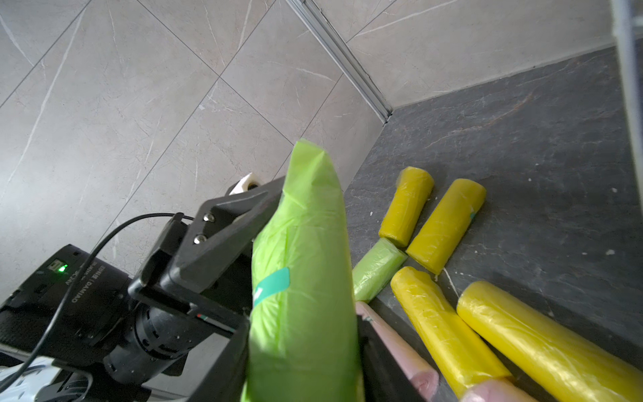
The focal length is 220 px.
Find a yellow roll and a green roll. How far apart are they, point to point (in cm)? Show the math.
Yellow roll: pixel (568, 364), depth ≈ 17.5 cm
Green roll: pixel (378, 265), depth ≈ 36.9 cm
Difference across the image ≈ 9.0 cm
Depth difference = 36.9 - 17.5 = 19.4 cm
Total distance = √(difference across the image² + depth difference²) = √(9.0² + 19.4²) = 21.4 cm
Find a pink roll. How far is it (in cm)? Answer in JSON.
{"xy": [423, 376], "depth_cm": 25.0}
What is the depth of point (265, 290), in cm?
8.4
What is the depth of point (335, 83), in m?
0.682
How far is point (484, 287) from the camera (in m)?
0.245
